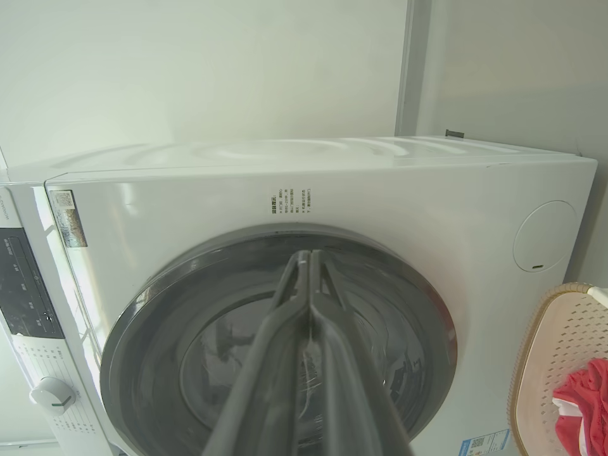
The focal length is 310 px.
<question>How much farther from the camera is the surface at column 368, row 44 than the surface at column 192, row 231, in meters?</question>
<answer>Roughly 0.482m</answer>
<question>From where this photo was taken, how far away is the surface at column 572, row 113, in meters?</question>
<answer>Roughly 0.481m</answer>
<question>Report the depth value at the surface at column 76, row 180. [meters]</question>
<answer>Roughly 0.354m</answer>
